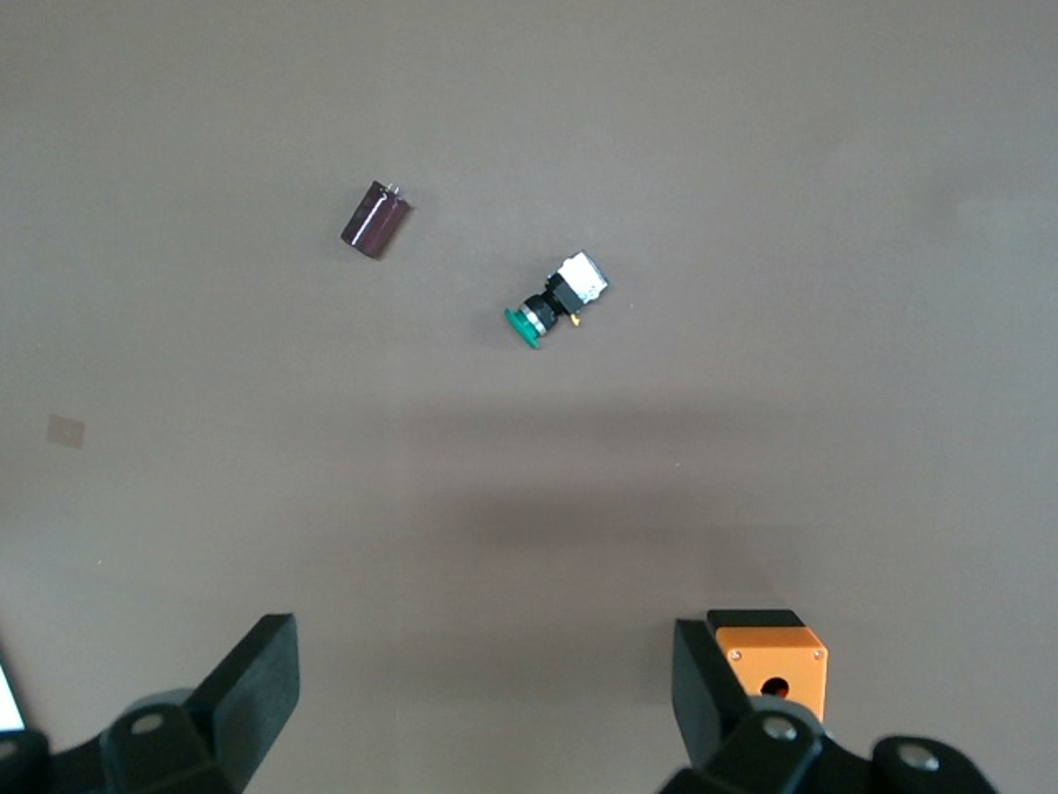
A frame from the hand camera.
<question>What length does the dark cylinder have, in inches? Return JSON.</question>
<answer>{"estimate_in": 2}</answer>
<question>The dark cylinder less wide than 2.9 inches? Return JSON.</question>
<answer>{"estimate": true}</answer>
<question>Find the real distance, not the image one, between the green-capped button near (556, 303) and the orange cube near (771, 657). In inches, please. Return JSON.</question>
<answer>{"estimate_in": 12}</answer>
